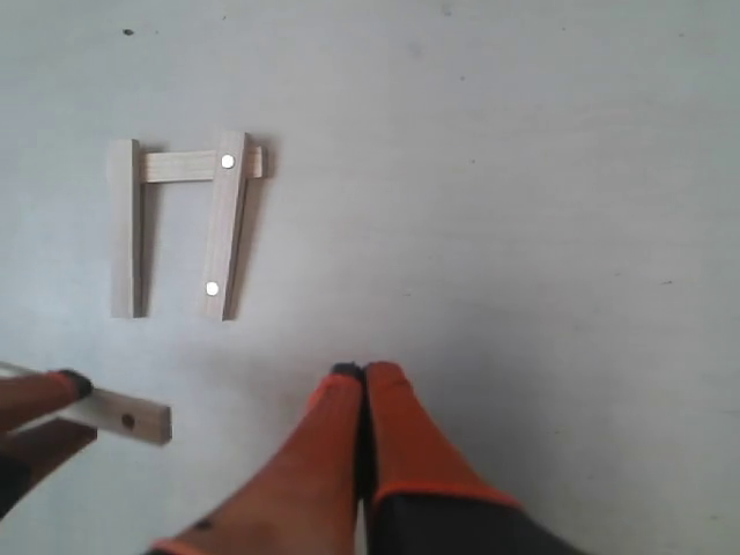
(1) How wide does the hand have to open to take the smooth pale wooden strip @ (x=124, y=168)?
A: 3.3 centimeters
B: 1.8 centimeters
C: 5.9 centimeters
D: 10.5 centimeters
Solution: B
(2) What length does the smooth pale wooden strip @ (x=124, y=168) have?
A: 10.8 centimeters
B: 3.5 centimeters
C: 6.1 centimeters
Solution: A
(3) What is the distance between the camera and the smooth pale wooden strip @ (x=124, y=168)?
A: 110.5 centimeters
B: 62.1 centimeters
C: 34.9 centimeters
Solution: C
